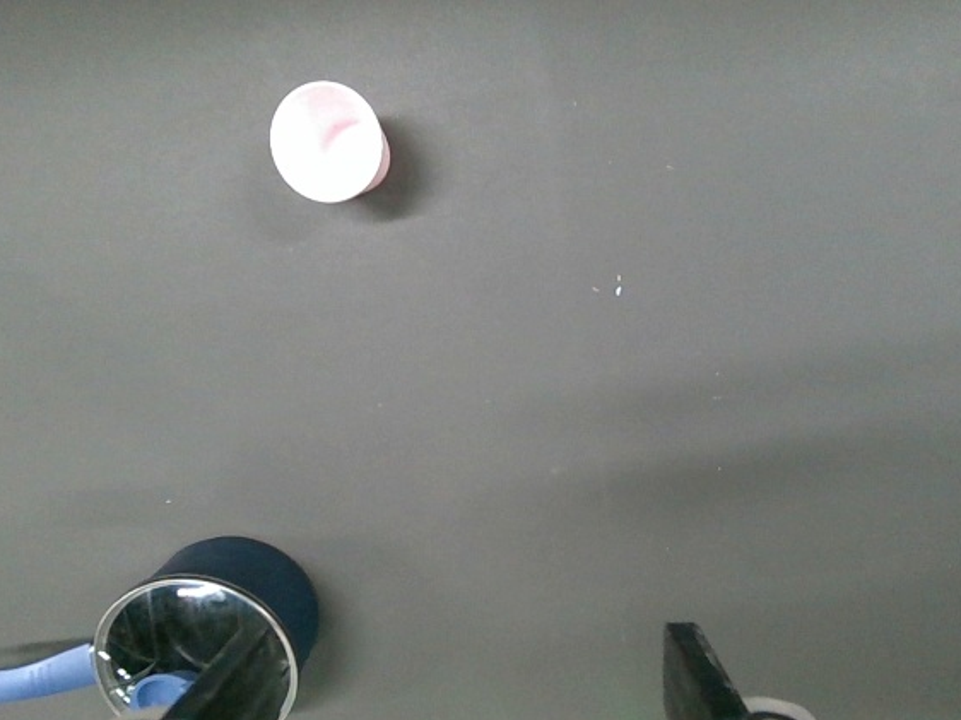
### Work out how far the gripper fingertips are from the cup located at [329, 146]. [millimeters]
415 millimeters

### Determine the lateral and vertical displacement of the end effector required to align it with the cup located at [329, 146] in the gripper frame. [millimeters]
left by 122 millimeters, up by 227 millimeters

